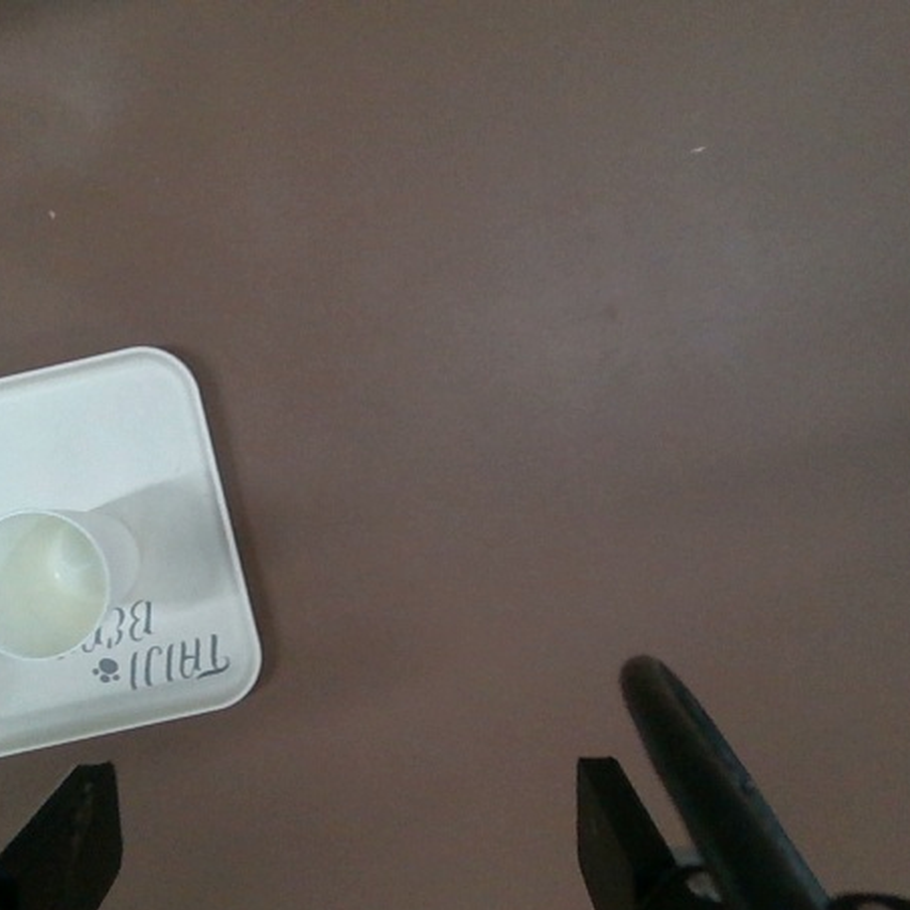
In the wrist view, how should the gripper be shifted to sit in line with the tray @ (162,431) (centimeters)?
Left: 12.6 cm / up: 5.7 cm.

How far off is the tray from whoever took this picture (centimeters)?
Approximately 46.3 cm.

